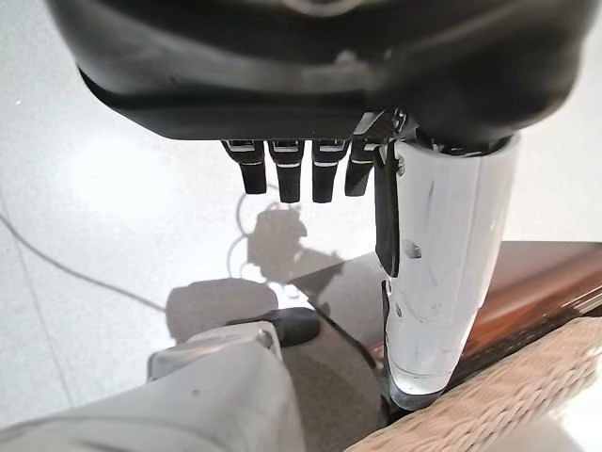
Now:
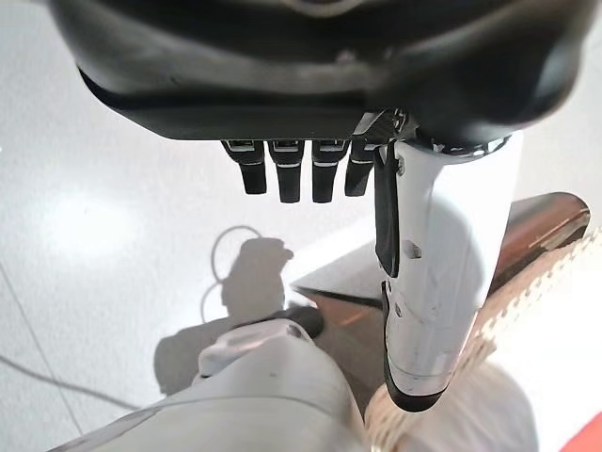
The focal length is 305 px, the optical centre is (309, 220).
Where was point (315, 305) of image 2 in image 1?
[312, 308]
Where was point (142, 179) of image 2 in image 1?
[156, 150]
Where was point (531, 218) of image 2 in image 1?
[571, 272]
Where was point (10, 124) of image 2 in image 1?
[31, 77]
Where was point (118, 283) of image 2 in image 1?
[120, 255]
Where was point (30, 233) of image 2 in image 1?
[40, 192]
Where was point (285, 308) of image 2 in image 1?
[281, 307]
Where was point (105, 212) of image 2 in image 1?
[115, 180]
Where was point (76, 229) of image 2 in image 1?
[85, 194]
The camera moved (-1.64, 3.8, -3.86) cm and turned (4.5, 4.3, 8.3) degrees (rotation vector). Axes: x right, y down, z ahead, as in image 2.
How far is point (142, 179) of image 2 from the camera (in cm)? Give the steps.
Match in image 1: (156, 150)
Lens distortion: small
Without the rotation = (156, 150) rotated by (-4.5, -4.3, -8.3) degrees = (121, 197)
Disparity in x = 121 − 142 = -21 px
Pixels from centre = 121 − 309 = -188 px
Depth = (focal length × move right − pixels from centre × move ahead) ÷ disparity = (305 × (-1.64) − (-188) × (-3.86)) ÷ (-21) = (-500.2 − 725.68) ÷ (-21) = -1225.88 ÷ (-21) = 58.4 cm
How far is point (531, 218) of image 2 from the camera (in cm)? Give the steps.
Match in image 1: (571, 272)
Lens distortion: small
Without the rotation = (571, 272) rotated by (-4.5, -4.3, -8.3) degrees = (542, 258)
Disparity in y = 258 − 218 = 40 px
Pixels from centre = 258 − 220 = 38 px
Depth = (focal length × move down − pixels from centre × move ahead) ÷ disparity = (305 × 3.8 − 38 × (-3.86)) ÷ 40 = (1159 − (-146.68)) ÷ 40 = 1305.68 ÷ 40 = 32.6 cm
